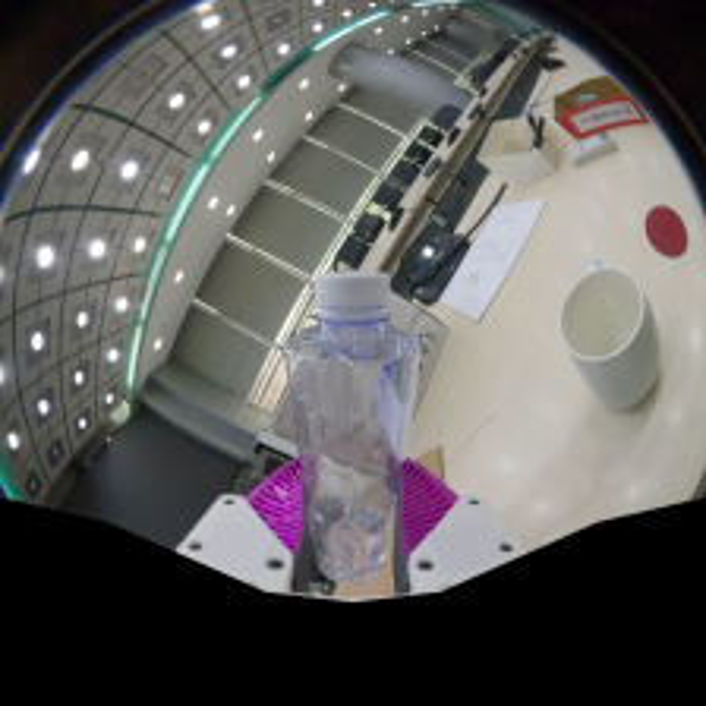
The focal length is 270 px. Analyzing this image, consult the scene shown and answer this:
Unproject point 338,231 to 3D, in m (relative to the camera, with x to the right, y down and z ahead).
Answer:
(-0.297, -2.232, 4.796)

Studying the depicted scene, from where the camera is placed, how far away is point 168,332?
404.4 cm

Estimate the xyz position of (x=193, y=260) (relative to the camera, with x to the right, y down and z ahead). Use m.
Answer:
(-2.544, -1.446, 3.640)

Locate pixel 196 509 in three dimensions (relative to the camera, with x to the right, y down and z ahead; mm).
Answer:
(-2119, 2117, 2772)

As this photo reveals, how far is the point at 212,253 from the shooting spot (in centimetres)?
427.3

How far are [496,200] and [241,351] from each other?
4.959m

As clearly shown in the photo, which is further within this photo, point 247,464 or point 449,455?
point 247,464

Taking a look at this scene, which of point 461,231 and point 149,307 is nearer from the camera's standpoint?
point 461,231

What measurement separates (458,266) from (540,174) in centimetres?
32.1

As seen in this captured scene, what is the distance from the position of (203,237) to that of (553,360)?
178.11 inches

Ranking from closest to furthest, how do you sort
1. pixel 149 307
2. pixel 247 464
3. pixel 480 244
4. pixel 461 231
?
pixel 480 244 < pixel 461 231 < pixel 149 307 < pixel 247 464

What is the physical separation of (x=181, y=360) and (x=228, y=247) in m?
2.381

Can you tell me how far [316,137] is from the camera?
4324mm

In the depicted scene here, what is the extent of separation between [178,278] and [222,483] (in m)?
3.155

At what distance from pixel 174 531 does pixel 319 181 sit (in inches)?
243.70

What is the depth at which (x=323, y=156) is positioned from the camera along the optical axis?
444.7 centimetres

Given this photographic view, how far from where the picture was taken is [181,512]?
2.570 meters

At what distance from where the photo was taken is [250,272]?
182.79 inches

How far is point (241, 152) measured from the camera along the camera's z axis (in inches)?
111.68

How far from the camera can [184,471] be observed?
3.177m

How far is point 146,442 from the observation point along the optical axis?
10.175 feet

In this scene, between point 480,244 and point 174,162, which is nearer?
point 480,244

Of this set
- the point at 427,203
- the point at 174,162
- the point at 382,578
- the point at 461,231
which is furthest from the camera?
the point at 174,162
